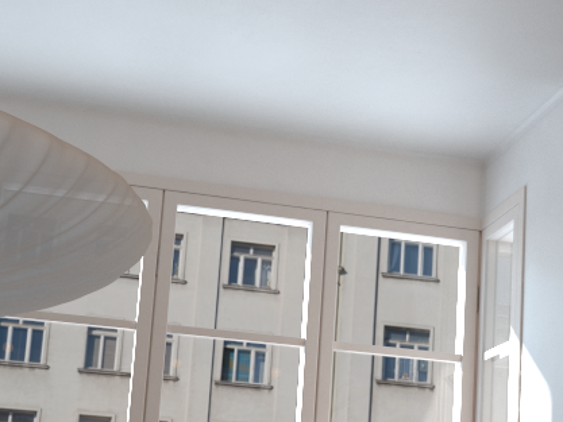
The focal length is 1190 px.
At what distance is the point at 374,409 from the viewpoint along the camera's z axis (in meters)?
54.8

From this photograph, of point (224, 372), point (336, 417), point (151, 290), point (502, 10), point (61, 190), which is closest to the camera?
point (61, 190)

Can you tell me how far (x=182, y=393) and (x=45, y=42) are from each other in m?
55.0

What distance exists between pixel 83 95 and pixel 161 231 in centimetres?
62

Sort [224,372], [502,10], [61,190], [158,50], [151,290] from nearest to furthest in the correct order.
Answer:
[61,190], [502,10], [158,50], [151,290], [224,372]

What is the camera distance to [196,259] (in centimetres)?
6036

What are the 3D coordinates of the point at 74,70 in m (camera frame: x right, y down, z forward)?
(-0.78, -0.52, 4.70)

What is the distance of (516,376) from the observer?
15.0 feet

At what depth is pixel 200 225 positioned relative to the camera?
2394 inches

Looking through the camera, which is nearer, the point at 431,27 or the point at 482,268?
the point at 431,27

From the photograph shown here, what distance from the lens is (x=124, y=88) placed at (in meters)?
4.83

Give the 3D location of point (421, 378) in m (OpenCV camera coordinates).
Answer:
(6.52, 7.75, 54.82)

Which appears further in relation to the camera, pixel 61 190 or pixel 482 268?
pixel 482 268

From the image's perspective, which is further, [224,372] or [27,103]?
[224,372]

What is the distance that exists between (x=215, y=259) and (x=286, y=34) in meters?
56.2

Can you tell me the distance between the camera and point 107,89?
4.86 m

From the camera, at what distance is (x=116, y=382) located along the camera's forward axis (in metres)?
58.9

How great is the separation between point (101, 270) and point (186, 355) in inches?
2253

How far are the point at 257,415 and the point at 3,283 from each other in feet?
185

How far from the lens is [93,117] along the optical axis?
5027 millimetres

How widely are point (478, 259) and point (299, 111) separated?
1034 millimetres

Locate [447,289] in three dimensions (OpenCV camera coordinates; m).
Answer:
(7.82, 3.67, 55.90)

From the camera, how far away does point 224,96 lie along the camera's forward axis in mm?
4827
